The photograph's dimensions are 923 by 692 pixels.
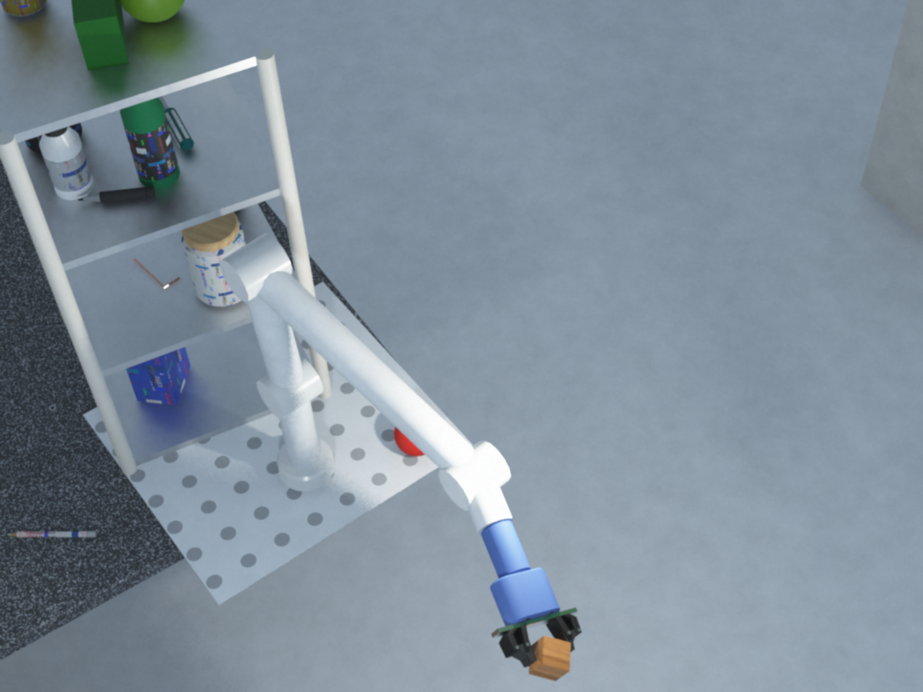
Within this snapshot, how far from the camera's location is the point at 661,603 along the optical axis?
8.737 ft

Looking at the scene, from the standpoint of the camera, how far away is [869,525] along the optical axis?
275.2 centimetres

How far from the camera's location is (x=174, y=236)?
208.2 centimetres

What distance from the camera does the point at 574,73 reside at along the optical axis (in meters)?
3.583

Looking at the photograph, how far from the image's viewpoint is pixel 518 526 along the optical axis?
2776 millimetres

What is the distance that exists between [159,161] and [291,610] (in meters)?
1.132

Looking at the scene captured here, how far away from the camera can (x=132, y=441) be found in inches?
83.50

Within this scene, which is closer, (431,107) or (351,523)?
(351,523)

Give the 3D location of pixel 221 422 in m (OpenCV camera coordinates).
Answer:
(-0.354, 0.113, 2.137)

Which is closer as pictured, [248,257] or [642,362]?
[248,257]

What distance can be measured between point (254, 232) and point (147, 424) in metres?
0.329

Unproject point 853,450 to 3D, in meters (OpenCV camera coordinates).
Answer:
(0.772, 0.207, 2.859)

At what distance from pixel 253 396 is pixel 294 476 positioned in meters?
0.178

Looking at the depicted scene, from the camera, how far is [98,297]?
6.609 feet

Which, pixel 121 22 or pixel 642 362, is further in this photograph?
pixel 642 362

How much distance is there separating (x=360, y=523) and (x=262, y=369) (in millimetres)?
678

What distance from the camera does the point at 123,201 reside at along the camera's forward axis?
1.829 m
